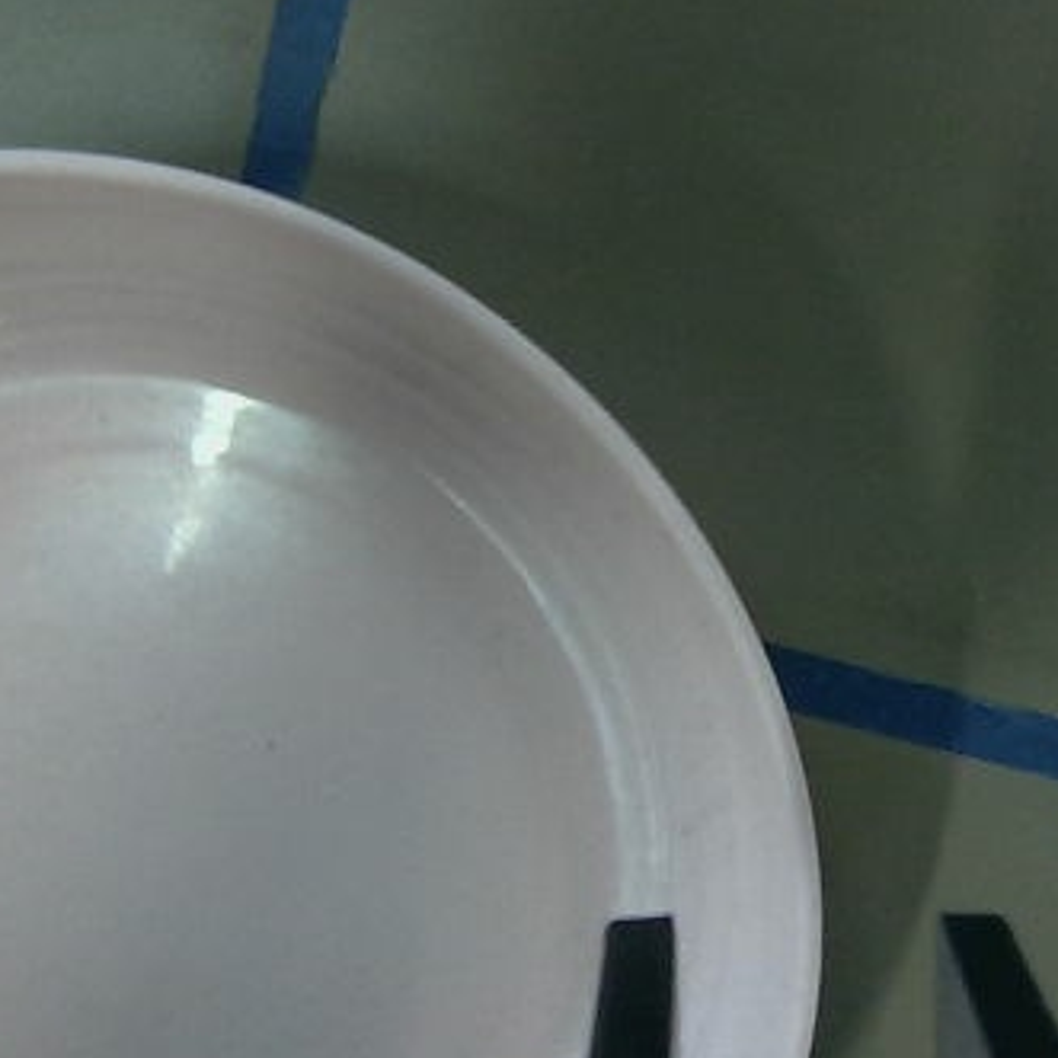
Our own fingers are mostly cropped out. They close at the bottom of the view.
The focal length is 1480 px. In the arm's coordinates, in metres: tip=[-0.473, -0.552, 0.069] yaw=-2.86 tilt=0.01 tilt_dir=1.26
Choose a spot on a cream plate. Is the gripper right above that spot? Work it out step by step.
Cream plate: pixel (202, 672)
Going straight down, the gripper lands at: (783, 852)
Error right in the image ≈ -0.088 m
Error up in the image ≈ 0.021 m
Image right, in the arm's axes = (cos(yaw), sin(yaw)) = (cos(-2.86), sin(-2.86)) = (-0.961, -0.278)
Image up, in the arm's axes = (-sin(yaw), cos(yaw)) = (0.278, -0.961)
Move = error right × image right + error up × image up = -0.088 × (-0.961, -0.278) + 0.021 × (0.278, -0.961) = (0.090, 0.004) m
Target = tip + move = (-0.473, -0.552) + (0.090, 0.004) = (-0.383, -0.548) m
Length of the move = √(0.090² + 0.004²) = 0.090 m
Lined up (within 0.02 m)? 0.090 ≥ 0.02, so no
